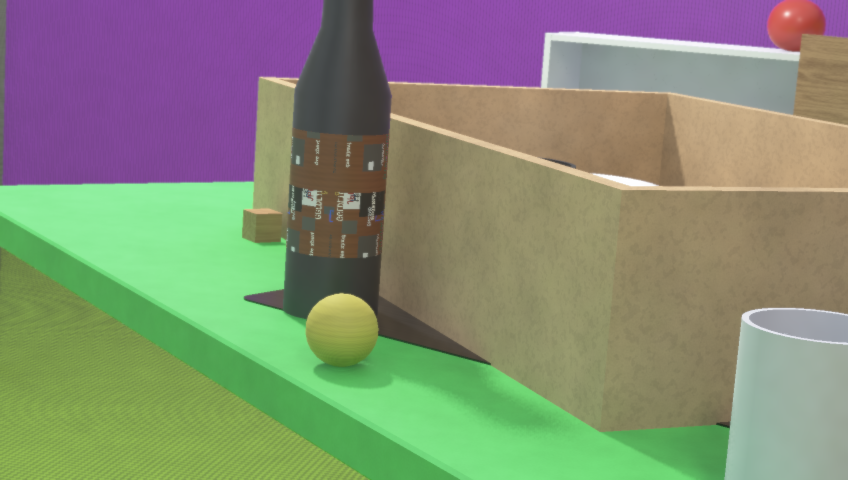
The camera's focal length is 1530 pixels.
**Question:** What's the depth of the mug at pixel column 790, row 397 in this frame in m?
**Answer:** 0.63 metres.

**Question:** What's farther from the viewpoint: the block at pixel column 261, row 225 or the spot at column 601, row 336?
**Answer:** The block at pixel column 261, row 225.

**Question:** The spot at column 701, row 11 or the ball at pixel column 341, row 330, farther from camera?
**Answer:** The spot at column 701, row 11.

